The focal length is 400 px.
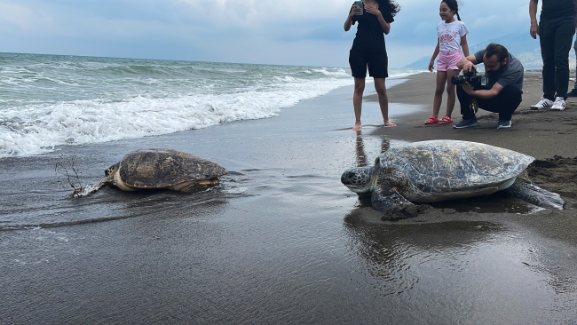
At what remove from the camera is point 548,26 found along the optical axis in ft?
21.4

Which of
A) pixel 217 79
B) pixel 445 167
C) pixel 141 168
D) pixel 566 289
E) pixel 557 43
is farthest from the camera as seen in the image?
pixel 217 79

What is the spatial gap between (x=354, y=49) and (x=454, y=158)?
12.3 feet

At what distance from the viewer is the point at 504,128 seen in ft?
18.5

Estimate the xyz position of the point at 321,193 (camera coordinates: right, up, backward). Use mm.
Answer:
(297, -273, -3594)

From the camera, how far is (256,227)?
112 inches

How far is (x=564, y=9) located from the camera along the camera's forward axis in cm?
634

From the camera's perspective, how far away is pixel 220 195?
3719 mm

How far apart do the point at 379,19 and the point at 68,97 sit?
10.0 m

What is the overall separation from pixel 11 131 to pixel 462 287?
725 centimetres

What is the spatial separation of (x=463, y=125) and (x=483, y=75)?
2.71 feet

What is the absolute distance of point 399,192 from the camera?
3.18 m

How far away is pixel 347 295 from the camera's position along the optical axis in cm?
190

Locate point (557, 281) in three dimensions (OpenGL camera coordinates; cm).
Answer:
(128, -57, -192)

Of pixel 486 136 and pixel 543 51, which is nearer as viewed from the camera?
pixel 486 136

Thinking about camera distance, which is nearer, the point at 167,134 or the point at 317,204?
the point at 317,204

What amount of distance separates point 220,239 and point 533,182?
2657mm

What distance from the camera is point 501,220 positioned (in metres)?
2.74

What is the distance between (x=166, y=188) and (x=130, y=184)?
35 cm

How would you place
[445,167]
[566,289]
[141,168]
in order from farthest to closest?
[141,168], [445,167], [566,289]

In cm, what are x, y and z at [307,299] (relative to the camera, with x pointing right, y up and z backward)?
(9, -64, -188)

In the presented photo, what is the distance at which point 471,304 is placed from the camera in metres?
1.78

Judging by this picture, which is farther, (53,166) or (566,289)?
(53,166)
